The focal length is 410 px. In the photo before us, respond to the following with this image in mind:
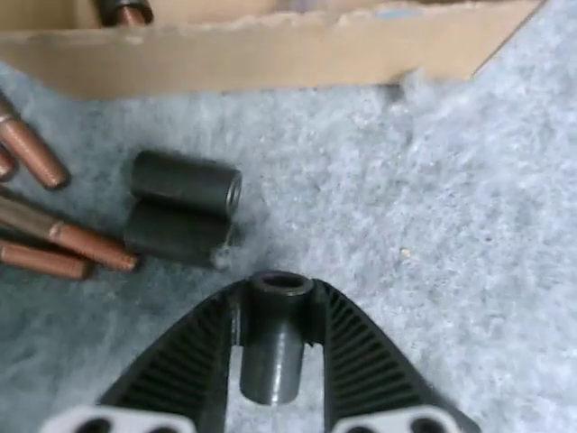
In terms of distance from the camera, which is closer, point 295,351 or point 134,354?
point 295,351

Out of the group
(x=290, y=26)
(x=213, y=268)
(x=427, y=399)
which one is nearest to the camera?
(x=427, y=399)

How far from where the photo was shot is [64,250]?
0.470 feet

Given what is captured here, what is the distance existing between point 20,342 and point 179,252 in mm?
67

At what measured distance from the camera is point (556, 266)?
143 mm

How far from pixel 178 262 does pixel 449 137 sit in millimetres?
107

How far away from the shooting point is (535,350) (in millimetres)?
140

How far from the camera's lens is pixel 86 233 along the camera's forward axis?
0.455 ft

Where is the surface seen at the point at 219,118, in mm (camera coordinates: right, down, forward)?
(-29, -36, 149)

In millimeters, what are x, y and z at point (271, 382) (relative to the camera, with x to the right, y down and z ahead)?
(-7, 46, 112)

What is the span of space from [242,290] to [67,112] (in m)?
0.097

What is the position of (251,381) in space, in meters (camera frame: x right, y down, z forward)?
(-0.013, 0.046, 0.114)

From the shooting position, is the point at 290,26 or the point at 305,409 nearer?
the point at 290,26

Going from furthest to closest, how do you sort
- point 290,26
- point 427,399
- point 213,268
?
1. point 213,268
2. point 290,26
3. point 427,399

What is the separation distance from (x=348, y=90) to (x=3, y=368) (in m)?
0.156

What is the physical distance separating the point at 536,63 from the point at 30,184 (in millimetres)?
190

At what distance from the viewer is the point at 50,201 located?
14.6cm

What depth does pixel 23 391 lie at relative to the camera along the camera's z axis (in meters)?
0.139

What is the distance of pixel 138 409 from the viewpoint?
0.075 m

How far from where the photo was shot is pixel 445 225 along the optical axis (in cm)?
14.5

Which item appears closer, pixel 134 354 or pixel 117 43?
pixel 117 43

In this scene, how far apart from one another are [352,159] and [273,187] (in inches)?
1.19

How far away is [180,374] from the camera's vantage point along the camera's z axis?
0.085 m
